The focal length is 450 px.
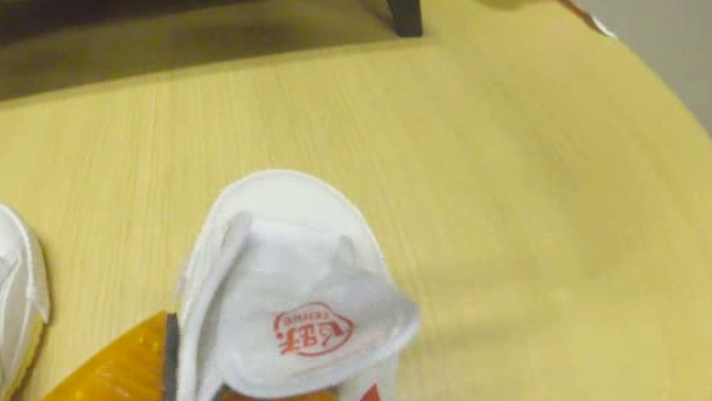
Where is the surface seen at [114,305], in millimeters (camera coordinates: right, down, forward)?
(-112, 62, 187)

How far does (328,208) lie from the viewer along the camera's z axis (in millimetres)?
168

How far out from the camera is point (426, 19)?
0.36m

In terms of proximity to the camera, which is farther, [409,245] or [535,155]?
[535,155]

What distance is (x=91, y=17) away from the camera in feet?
1.13

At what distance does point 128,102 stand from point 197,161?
8.7cm

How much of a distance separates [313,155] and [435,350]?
14.2cm

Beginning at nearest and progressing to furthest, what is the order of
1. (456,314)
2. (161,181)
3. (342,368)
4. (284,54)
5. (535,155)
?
(342,368) → (456,314) → (161,181) → (535,155) → (284,54)

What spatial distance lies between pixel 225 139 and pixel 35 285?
149 millimetres

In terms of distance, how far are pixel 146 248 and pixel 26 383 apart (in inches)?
4.08

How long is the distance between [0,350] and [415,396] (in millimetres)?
177

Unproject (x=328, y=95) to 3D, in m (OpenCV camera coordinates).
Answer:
(-0.017, -0.079, 0.291)

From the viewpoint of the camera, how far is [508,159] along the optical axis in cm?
27.0

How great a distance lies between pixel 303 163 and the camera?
0.832 feet

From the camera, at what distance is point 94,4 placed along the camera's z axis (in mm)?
359

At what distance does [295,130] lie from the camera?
0.882ft

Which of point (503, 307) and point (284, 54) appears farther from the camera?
point (284, 54)

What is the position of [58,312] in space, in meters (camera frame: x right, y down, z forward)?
(-0.141, 0.070, 0.177)

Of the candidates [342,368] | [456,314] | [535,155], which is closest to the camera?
[342,368]

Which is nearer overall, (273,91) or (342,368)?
(342,368)

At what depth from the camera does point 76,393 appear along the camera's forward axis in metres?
0.09

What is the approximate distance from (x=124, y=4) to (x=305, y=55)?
0.22 metres

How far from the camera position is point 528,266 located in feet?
0.74
